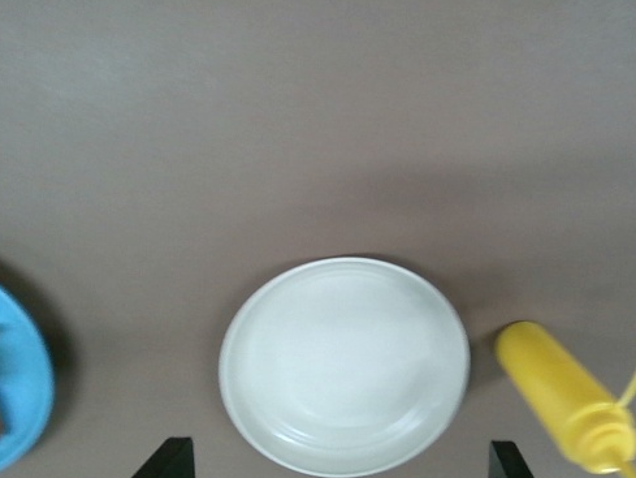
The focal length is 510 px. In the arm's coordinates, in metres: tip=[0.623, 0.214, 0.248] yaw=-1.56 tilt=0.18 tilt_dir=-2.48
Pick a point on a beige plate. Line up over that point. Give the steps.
Beige plate: at (345, 364)
Going straight down, the gripper lands at: (329, 268)
Offset right in the picture ~ 0.011 m
Offset up in the picture ~ -0.087 m
Picture right, in the arm's axes = (cos(yaw), sin(yaw)) = (cos(-1.56), sin(-1.56)) = (0.011, -1.000)
Picture up, in the arm's axes = (-sin(yaw), cos(yaw)) = (1.000, 0.011)
Move = offset right * picture right + offset up * picture up = 0.011 * (0.011, -1.000) + (-0.087) * (1.000, 0.011) = (-0.087, -0.012) m
New position = tip + move = (0.623, 0.214) + (-0.087, -0.012) = (0.536, 0.202) m
Length of the move = sqrt((-0.087)**2 + (-0.012)**2) = 0.088 m
Lined up already (within 0.02 m)? 0.088 >= 0.02, so no
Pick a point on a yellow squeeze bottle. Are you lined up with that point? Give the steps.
Yellow squeeze bottle: at (561, 395)
Going straight down, the gripper lands at: (329, 268)
Offset right in the picture ~ 0.149 m
Offset up in the picture ~ -0.068 m
Picture right, in the arm's axes = (cos(yaw), sin(yaw)) = (cos(-1.56), sin(-1.56)) = (0.011, -1.000)
Picture up, in the arm's axes = (-sin(yaw), cos(yaw)) = (1.000, 0.011)
Move = offset right * picture right + offset up * picture up = 0.149 * (0.011, -1.000) + (-0.068) * (1.000, 0.011) = (-0.066, -0.150) m
New position = tip + move = (0.623, 0.214) + (-0.066, -0.150) = (0.557, 0.064) m
Length of the move = sqrt((-0.066)**2 + (-0.150)**2) = 0.164 m
Lined up (within 0.02 m)? 0.164 >= 0.02, so no
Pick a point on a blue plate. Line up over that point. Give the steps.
Blue plate: at (20, 403)
Going straight down, the gripper lands at: (329, 268)
Offset right in the picture ~ -0.249 m
Offset up in the picture ~ -0.104 m
Picture right, in the arm's axes = (cos(yaw), sin(yaw)) = (cos(-1.56), sin(-1.56)) = (0.011, -1.000)
Picture up, in the arm's axes = (-sin(yaw), cos(yaw)) = (1.000, 0.011)
Move = offset right * picture right + offset up * picture up = -0.249 * (0.011, -1.000) + (-0.104) * (1.000, 0.011) = (-0.107, 0.248) m
New position = tip + move = (0.623, 0.214) + (-0.107, 0.248) = (0.516, 0.462) m
Length of the move = sqrt((-0.107)**2 + 0.248**2) = 0.270 m
Lined up already (within 0.02 m)? 0.270 >= 0.02, so no
